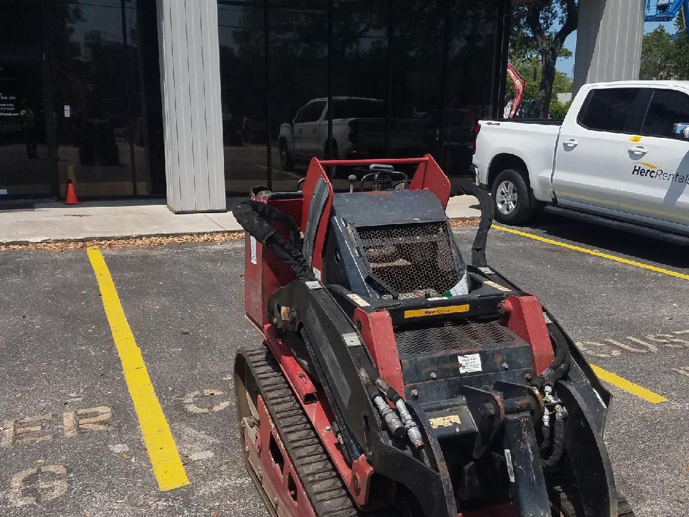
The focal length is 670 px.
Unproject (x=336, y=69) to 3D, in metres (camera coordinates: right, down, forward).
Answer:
(-0.16, -3.72, 13.29)

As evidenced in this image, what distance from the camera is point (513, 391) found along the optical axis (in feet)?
8.89

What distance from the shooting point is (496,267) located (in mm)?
8359

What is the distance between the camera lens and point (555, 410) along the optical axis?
2.77m

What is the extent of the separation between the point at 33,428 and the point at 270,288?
1.77 m

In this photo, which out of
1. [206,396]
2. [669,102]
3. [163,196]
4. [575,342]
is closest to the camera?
[206,396]

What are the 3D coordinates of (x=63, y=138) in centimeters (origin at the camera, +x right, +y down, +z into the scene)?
(-500, -213, 1200)

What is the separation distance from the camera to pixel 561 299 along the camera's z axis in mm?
7023

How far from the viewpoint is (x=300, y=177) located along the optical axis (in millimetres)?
13289

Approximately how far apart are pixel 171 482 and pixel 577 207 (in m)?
7.58

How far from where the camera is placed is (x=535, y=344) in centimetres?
302

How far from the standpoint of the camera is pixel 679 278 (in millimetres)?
7945

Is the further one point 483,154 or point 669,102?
point 483,154

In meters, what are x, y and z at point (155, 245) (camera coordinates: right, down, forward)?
(-2.57, -0.18, 9.16)

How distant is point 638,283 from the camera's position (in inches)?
303

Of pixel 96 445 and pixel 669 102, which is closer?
pixel 96 445

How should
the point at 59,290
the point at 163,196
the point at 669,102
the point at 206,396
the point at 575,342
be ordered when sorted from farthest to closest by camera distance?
the point at 163,196 > the point at 669,102 > the point at 59,290 > the point at 575,342 > the point at 206,396

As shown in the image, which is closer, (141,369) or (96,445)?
(96,445)

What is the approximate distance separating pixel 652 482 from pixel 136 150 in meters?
10.8

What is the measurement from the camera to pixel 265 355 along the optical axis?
377cm

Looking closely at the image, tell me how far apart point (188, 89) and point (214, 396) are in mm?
6899

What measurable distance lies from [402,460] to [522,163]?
889 centimetres

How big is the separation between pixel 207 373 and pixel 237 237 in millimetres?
4836
